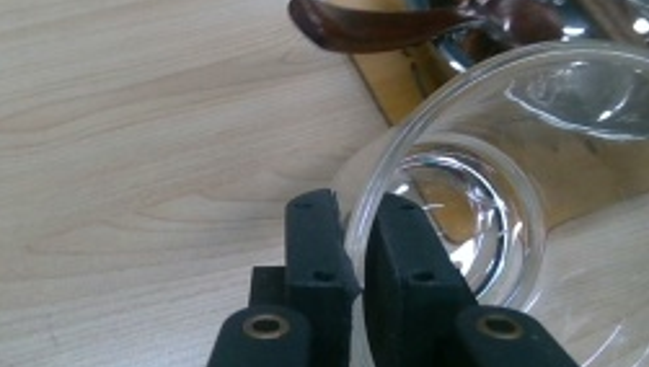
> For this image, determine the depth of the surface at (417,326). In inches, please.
3 inches.
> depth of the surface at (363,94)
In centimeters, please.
24 centimeters.
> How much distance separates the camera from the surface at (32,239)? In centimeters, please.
19 centimeters.
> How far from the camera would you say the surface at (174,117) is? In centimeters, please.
22 centimeters.
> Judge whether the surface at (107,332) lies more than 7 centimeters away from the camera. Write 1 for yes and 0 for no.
1
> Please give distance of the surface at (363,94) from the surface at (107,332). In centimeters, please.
14 centimeters.
